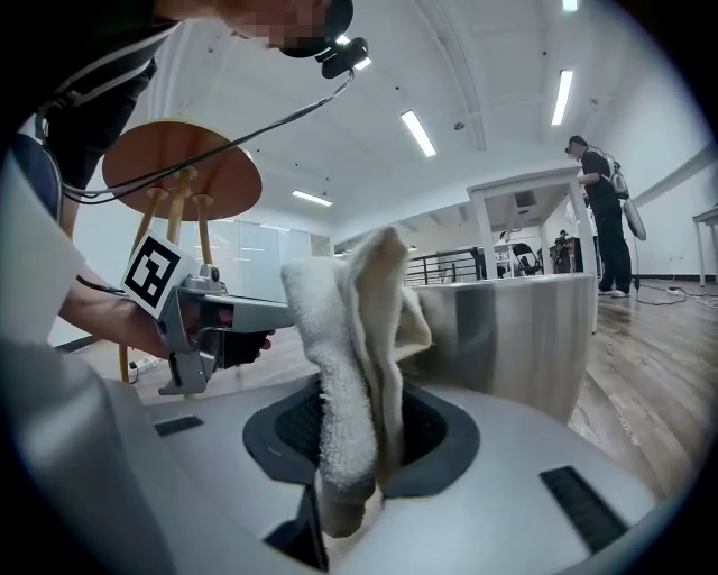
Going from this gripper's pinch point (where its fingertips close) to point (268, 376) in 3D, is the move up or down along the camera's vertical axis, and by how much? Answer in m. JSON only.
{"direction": "down", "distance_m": 0.280}

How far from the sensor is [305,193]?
152.06 inches

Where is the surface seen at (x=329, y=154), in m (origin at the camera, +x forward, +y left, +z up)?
(3.470, 0.789, 3.307)

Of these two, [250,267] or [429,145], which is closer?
[429,145]

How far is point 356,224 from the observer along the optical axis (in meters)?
5.48

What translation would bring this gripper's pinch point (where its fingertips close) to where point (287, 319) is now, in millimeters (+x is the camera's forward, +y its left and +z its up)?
(63, 71, 21)

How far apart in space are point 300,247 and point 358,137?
136.16 inches

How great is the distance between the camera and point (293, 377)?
56.0 centimetres

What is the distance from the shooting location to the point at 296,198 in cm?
483.0

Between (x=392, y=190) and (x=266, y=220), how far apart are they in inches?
147.01

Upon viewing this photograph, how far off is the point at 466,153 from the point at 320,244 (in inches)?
202.26

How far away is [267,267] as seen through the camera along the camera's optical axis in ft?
13.96

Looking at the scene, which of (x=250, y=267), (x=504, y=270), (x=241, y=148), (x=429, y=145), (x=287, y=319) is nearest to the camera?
(x=287, y=319)

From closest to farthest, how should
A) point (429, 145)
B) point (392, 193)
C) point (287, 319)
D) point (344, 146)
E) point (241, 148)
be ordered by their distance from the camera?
point (287, 319)
point (241, 148)
point (429, 145)
point (344, 146)
point (392, 193)

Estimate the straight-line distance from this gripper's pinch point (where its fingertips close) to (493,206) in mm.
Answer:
1084

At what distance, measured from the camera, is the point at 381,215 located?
190.99 inches

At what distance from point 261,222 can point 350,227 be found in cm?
283.4

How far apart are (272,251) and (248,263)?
764 millimetres

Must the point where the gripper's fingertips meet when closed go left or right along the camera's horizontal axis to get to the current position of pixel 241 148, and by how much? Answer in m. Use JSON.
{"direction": "left", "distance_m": 0.310}

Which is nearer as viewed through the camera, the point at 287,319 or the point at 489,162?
the point at 287,319

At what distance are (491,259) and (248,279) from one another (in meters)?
4.73

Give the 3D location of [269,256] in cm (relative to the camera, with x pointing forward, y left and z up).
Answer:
(432.1, 254.0, 91.4)

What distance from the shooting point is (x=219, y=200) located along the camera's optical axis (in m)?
0.50

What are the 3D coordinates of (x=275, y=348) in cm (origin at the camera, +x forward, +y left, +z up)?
(90.8, 50.7, -34.8)

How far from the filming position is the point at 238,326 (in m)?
0.13

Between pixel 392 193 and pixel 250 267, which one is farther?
pixel 392 193

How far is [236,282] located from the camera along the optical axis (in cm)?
362.0
